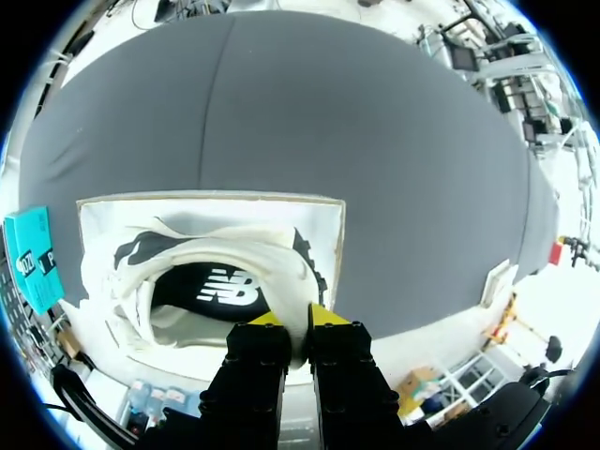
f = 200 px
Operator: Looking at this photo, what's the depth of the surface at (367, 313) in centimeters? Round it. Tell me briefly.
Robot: 36 centimeters.
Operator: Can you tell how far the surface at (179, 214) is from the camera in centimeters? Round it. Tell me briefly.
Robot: About 17 centimeters from the camera.
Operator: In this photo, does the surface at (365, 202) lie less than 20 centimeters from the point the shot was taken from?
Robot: No.
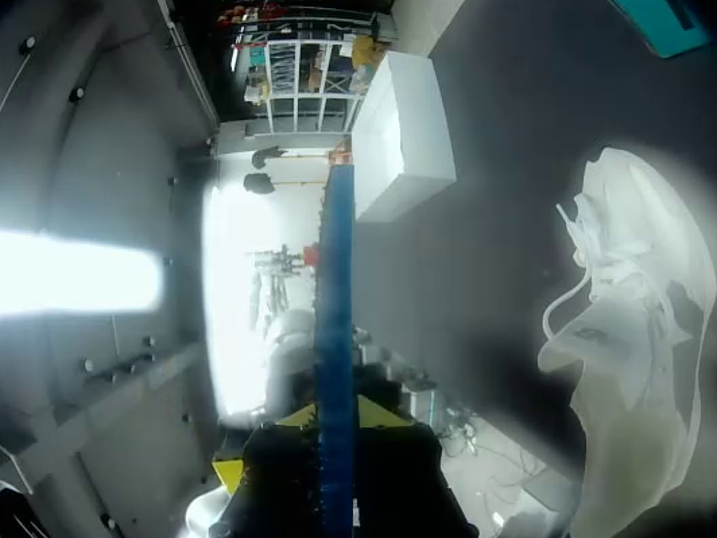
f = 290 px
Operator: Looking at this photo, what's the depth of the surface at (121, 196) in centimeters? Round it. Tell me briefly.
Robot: 271 centimeters.
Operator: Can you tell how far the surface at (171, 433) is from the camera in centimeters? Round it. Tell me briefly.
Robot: About 322 centimeters from the camera.
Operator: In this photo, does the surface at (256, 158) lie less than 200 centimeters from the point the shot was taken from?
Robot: No.
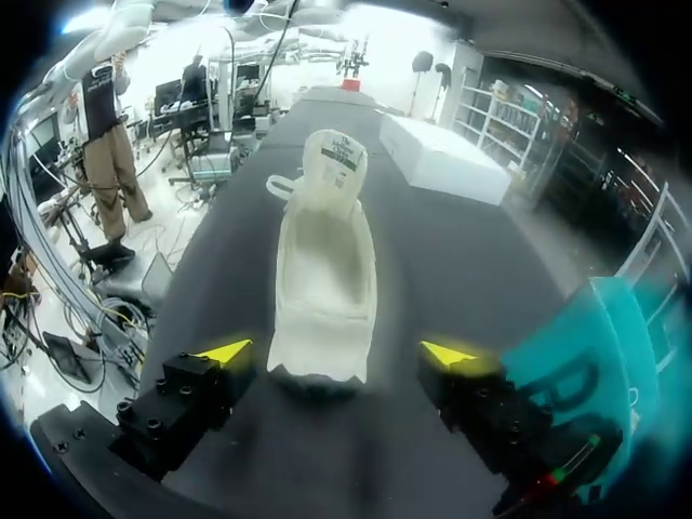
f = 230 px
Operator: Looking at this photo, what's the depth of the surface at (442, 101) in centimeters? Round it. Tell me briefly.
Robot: 361 centimeters.
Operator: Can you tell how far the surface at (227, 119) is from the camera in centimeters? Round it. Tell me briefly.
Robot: About 161 centimeters from the camera.
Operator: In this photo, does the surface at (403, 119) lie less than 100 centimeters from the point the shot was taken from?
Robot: Yes.
